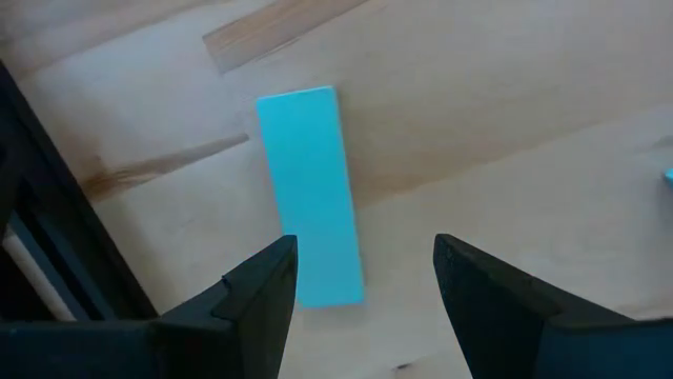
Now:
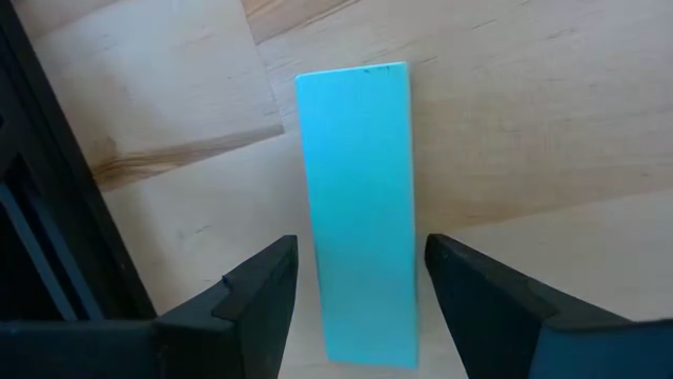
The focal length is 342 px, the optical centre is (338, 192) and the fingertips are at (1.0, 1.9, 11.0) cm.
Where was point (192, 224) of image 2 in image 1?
[177, 221]
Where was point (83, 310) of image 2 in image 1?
[92, 305]
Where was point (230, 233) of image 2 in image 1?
[211, 225]
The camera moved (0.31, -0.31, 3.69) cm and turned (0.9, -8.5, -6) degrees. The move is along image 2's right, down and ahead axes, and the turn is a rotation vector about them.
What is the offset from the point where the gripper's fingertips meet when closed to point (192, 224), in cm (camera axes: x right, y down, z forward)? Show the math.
Same point in image 1: (177, 221)
Lens distortion: small
With the camera's turn undone = (177, 221) rotated by (-0.9, 8.5, 6) degrees = (233, 211)
Shift in x = 233 - 192 = 41 px
Pixels from centre = 233 - 338 = -105 px
Depth = (focal length × move right - pixels from centre × move ahead) / shift = (342 × 0.31 - (-105) × 3.69) / 41 = (106.02 - (-387.45)) / 41 = 493.47 / 41 = 12.0 cm
Right of the camera = (x - centre x) × depth / focal length = (192 - 338) × 12.0 / 342 = -5.1 cm
Down from the camera = (y - centre y) × depth / focal length = (224 - 192) × 12.0 / 342 = 1.1 cm
Offset = (right, down, depth) - fingertips = (-5.1, 1.1, 12.0) - (1.0, 1.9, 11.0) = (-6.1, -0.8, 1.0) cm
Between the fingers? no
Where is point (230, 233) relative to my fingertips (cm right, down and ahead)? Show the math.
Same point in image 1: (211, 225)
Lens distortion: small
With the camera's turn undone = (211, 225) rotated by (-0.9, 8.5, 6) degrees = (263, 219)
Shift in x = 263 - 230 = 33 px
Pixels from centre = 263 - 338 = -75 px
Depth = (focal length × move right - pixels from centre × move ahead) / shift = (342 × 0.31 - (-75) × 3.69) / 33 = (106.02 - (-276.75)) / 33 = 382.77 / 33 = 11.6 cm
Right of the camera = (x - centre x) × depth / focal length = (230 - 338) × 11.6 / 342 = -3.7 cm
Down from the camera = (y - centre y) × depth / focal length = (233 - 192) × 11.6 / 342 = 1.4 cm
Offset = (right, down, depth) - fingertips = (-3.7, 1.4, 11.6) - (1.0, 1.9, 11.0) = (-4.7, -0.5, 0.6) cm
Between the fingers? maybe
